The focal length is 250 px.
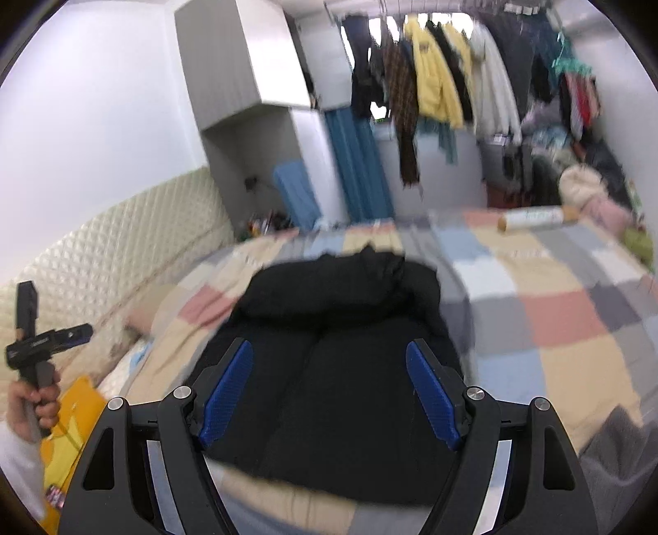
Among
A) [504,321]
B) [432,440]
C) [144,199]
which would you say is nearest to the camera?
[432,440]

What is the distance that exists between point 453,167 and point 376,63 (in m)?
1.283

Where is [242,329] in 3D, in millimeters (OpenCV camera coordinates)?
(-209, 136, 596)

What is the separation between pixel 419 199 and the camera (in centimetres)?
218.2

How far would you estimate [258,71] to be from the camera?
38.26 inches

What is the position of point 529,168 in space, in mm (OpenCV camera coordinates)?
(1451, -754, 1252)

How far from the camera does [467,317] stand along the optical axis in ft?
1.538

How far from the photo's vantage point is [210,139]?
1245 mm

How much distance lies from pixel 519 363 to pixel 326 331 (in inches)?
15.64

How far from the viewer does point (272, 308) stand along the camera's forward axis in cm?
55.2

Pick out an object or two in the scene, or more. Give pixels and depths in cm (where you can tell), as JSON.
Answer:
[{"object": "rail", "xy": [384, 10]}, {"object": "black padded jacket", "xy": [341, 362], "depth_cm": 43.6}, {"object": "white roll", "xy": [531, 218], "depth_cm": 66.7}, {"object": "patchwork quilt", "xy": [555, 313]}]

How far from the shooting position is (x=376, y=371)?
1.321 feet

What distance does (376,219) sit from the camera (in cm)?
227.7

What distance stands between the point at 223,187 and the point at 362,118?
1.110 metres

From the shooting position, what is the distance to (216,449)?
0.302m

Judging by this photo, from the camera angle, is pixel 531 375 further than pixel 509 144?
No

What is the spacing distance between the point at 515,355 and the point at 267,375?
463 millimetres

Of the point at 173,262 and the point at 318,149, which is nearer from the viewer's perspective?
the point at 173,262
